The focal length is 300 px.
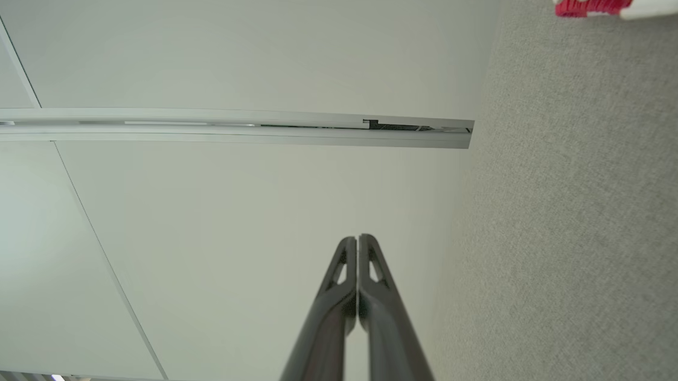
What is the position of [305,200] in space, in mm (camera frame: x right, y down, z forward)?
(-87, 26, 776)

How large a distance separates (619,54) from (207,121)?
2.408ft

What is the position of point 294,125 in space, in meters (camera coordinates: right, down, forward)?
(-0.102, -0.151, 0.711)

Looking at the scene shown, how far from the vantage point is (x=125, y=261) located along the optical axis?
862 mm

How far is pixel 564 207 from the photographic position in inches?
6.95

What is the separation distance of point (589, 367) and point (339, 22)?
67.0cm

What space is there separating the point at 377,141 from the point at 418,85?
0.149 metres

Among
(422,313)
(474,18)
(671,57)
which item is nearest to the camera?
(671,57)

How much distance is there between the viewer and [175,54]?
2.215 ft

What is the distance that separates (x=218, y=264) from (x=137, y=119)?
0.418 metres

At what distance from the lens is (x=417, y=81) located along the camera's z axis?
663 millimetres

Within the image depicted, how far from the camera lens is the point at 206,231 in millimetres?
819

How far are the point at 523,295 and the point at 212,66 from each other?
2.346 feet

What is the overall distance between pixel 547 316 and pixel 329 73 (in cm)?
61.3

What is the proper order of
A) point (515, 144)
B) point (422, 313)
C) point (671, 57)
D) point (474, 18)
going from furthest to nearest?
point (422, 313) > point (474, 18) > point (515, 144) > point (671, 57)

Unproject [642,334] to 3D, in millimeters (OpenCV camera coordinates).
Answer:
(139, 66, 119)

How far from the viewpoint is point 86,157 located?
75.8 centimetres

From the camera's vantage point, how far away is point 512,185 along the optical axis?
23.8 cm

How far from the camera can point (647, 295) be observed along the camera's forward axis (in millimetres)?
119

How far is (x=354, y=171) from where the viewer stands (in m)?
0.743

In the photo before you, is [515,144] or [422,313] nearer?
[515,144]

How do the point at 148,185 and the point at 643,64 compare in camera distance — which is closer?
the point at 643,64

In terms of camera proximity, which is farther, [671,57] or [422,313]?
[422,313]
